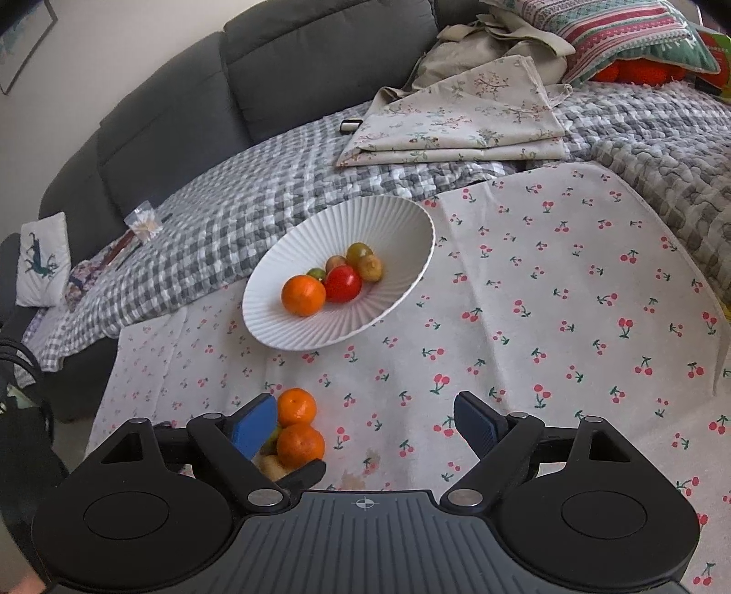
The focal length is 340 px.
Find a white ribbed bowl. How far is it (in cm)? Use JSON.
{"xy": [365, 224], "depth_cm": 38.9}
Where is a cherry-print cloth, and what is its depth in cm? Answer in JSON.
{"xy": [548, 297], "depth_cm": 25.7}
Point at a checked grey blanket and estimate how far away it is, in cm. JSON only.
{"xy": [238, 228], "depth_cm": 45.9}
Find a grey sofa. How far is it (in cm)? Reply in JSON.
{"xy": [297, 68], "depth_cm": 68.3}
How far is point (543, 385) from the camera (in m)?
0.216
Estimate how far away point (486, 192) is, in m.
0.348
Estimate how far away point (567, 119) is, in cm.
34.3
